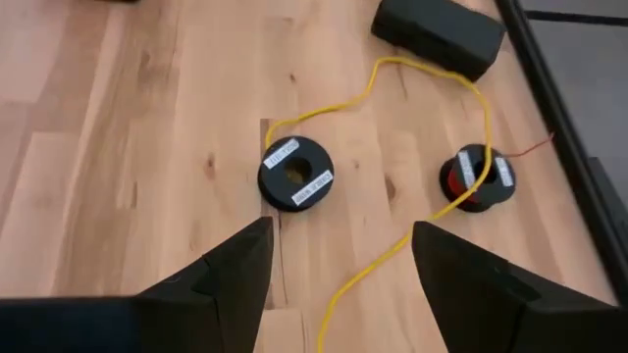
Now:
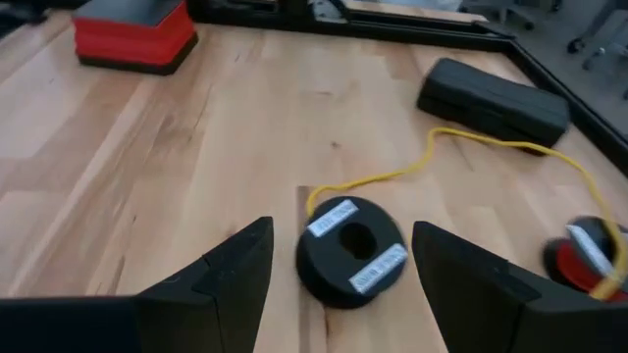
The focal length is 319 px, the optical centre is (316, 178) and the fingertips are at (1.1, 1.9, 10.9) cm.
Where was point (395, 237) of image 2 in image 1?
[327, 165]
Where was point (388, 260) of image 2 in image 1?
[319, 182]
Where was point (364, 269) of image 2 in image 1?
[302, 189]
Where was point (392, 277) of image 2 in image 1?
[323, 192]
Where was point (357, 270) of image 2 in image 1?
[297, 190]
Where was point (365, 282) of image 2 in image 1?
[302, 199]
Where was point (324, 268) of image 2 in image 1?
[273, 190]
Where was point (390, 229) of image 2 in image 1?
[324, 159]
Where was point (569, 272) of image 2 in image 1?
[452, 186]
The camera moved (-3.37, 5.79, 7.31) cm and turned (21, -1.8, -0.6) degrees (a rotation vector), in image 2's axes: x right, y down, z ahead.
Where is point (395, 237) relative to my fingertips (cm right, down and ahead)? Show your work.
In image 1: (327, 165)
Lens distortion: small
Corrected for the turn = (327, 165) rotated by (-21, 1.8, 0.6) degrees = (338, 286)
Disparity in x = 338 - 395 = -57 px
Pixels from centre = 338 - 316 = 22 px
Depth = (focal length · move right - pixels from centre · move ahead) / disparity = (319 · (-3.37) - 22 · 7.31) / (-57) = (-1075.03 - 160.82) / (-57) = -1235.85 / (-57) = 21.7 cm
Right of the camera = (x - centre x) · depth / focal length = (395 - 316) · 21.7 / 319 = 5.4 cm
Down from the camera = (y - centre y) · depth / focal length = (237 - 178) · 21.7 / 319 = 4.0 cm
Offset = (right, down, depth) - fingertips = (5.4, 4.0, 21.7) - (1.1, 1.9, 10.9) = (4.3, 2.1, 10.8) cm
Between the fingers? no
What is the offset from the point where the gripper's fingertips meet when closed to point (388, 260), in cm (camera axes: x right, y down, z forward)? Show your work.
In image 1: (319, 182)
Lens distortion: small
Corrected for the turn = (319, 182) rotated by (-21, 1.8, 0.6) degrees = (329, 305)
Disparity in x = 329 - 388 = -59 px
Pixels from centre = 329 - 316 = 13 px
Depth = (focal length · move right - pixels from centre · move ahead) / disparity = (319 · (-3.37) - 13 · 7.31) / (-59) = (-1075.03 - 95.03) / (-59) = -1170.06 / (-59) = 19.8 cm
Right of the camera = (x - centre x) · depth / focal length = (388 - 316) · 19.8 / 319 = 4.5 cm
Down from the camera = (y - centre y) · depth / focal length = (260 - 178) · 19.8 / 319 = 5.1 cm
Offset = (right, down, depth) - fingertips = (4.5, 5.1, 19.8) - (1.1, 1.9, 10.9) = (3.4, 3.2, 8.9) cm
Between the fingers? no
